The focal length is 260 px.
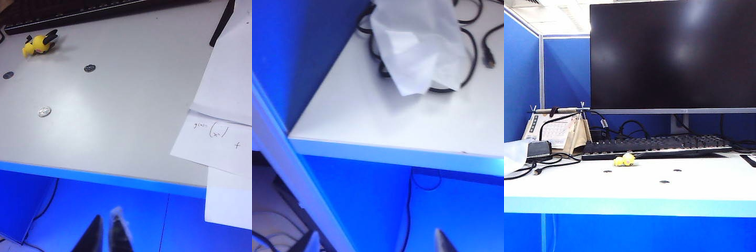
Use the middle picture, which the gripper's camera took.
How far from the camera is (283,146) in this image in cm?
26.1

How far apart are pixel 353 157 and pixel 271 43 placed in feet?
0.398

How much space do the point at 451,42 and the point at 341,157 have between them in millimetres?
180

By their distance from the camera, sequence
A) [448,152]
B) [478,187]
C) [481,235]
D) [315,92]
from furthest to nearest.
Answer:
[478,187] > [481,235] > [315,92] > [448,152]

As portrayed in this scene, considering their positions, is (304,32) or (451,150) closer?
(451,150)

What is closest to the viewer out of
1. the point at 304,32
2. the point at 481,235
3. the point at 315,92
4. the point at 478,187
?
the point at 304,32

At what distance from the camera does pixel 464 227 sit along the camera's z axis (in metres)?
0.751

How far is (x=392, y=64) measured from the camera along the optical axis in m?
0.256

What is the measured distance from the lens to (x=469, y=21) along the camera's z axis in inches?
15.03

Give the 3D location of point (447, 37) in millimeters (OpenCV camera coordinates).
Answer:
(82, -104, 303)

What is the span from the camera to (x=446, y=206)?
807mm

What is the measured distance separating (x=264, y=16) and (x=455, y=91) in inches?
7.44

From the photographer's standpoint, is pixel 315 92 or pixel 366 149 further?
pixel 315 92

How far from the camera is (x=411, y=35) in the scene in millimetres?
315

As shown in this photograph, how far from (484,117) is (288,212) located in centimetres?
95.0

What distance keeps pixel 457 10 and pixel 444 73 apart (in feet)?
0.697

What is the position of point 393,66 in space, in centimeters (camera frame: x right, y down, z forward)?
(1.5, -5.7, 25.2)

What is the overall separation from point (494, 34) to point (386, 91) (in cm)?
18.3

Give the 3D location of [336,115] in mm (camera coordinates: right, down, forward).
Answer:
(-43, -11, 278)

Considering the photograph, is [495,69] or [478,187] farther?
[478,187]

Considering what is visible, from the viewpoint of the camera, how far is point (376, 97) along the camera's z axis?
289mm

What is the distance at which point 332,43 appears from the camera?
34.0cm

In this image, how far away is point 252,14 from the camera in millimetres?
210
